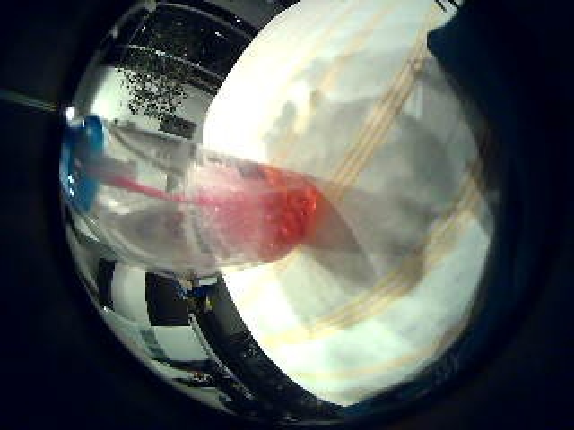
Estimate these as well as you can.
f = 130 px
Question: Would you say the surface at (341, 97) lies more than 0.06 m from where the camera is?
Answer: Yes

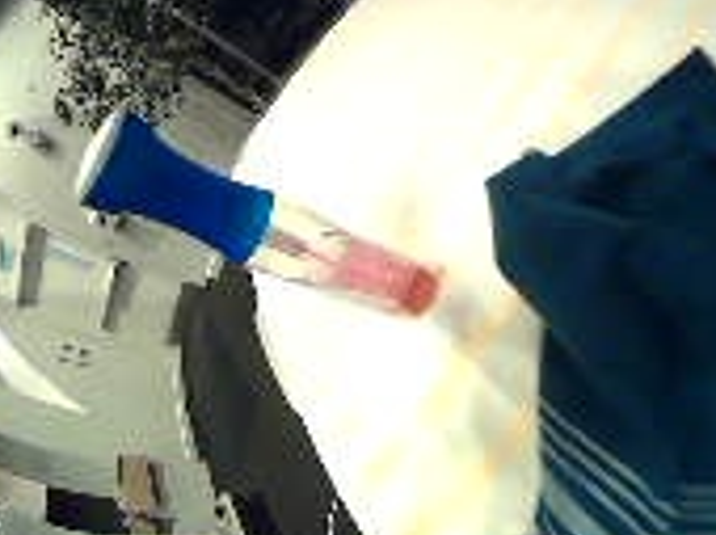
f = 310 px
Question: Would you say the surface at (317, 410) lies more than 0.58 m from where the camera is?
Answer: No

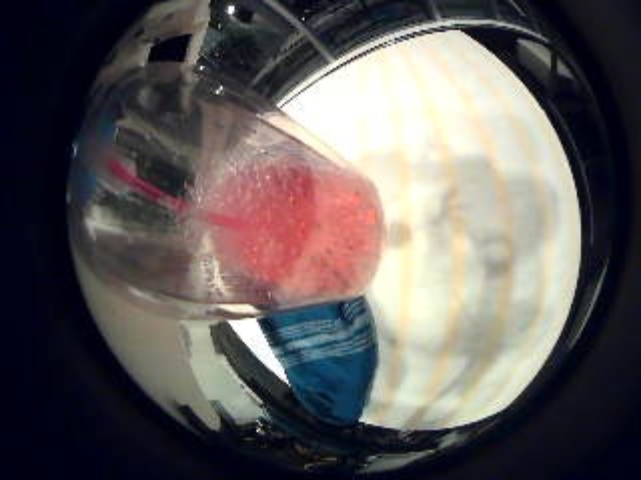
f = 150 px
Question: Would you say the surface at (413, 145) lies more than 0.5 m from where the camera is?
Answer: No

